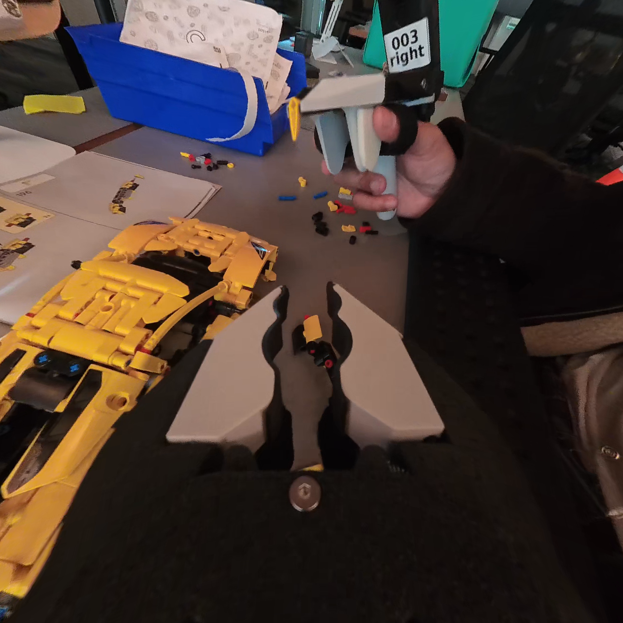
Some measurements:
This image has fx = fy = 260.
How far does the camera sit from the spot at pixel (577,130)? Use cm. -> 75.5cm
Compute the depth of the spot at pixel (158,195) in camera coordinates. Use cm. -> 32.1cm
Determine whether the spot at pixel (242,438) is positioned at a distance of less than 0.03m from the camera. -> no
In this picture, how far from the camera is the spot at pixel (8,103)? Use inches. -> 67.2in
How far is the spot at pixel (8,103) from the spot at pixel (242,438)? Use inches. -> 114.8in
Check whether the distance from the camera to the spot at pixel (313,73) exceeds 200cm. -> no
